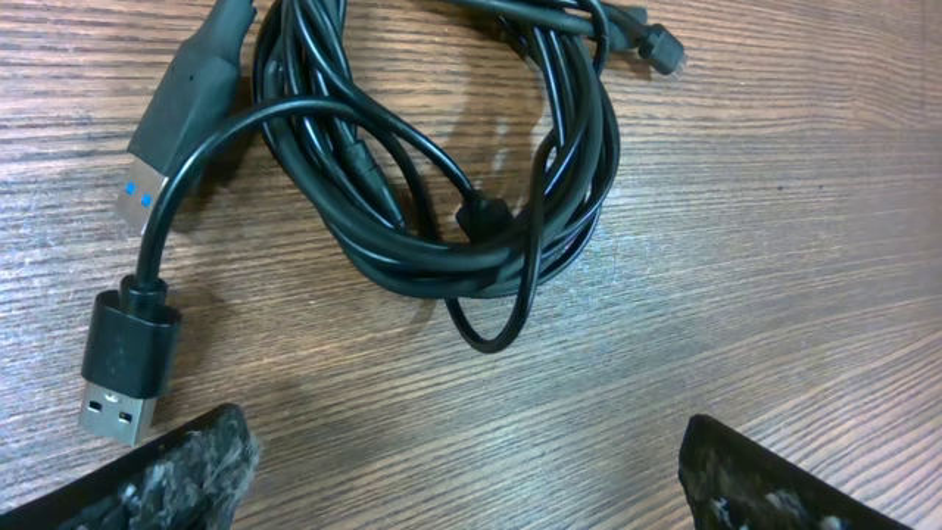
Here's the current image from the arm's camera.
**Question:** If horizontal pixel positions are counted from the image's left edge, is the black USB-A plug @ (125, 361)'s value larger or smaller than the gripper's?
**Answer:** smaller

**Question:** Looking from the bottom of the picture upward, is the grey USB plug @ (184, 109) seen earlier than the black USB-A plug @ (125, 361)?
**Answer:** no

**Question:** Which of left or right would make the claim 'the black USB-A plug @ (125, 361) isn't on the gripper's ___' a lie, judging by the camera view?
**Answer:** left

